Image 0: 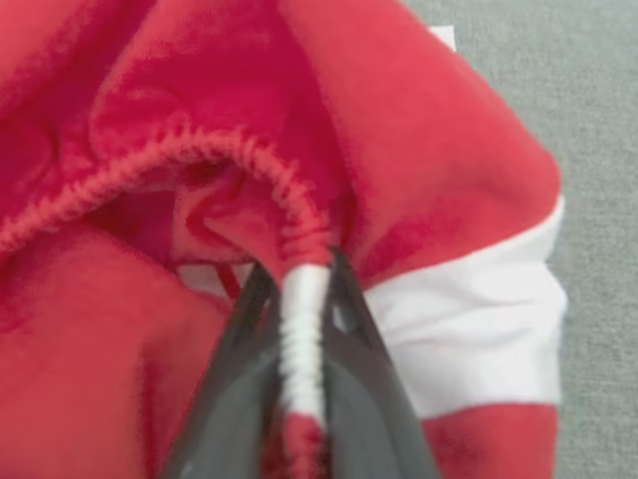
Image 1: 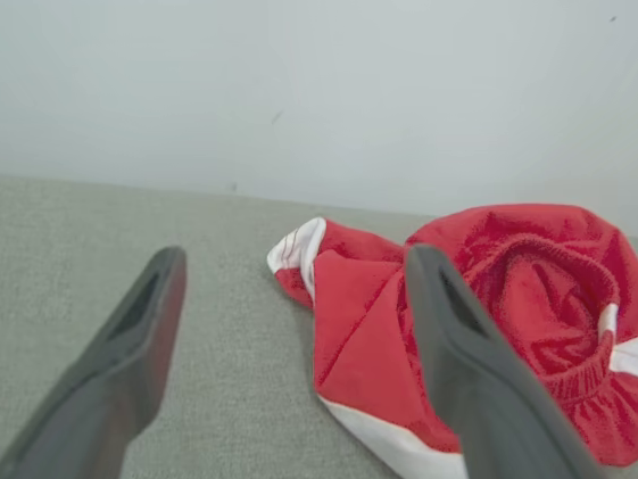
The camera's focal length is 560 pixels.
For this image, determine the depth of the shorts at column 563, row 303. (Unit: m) 0.280 metres
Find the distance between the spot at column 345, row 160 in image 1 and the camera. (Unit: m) 0.660 metres
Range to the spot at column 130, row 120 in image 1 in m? 0.557 metres
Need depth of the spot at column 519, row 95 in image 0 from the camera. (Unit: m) 0.200 metres
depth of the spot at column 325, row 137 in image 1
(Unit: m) 0.635 metres
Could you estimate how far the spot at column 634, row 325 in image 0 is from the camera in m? 0.152 metres
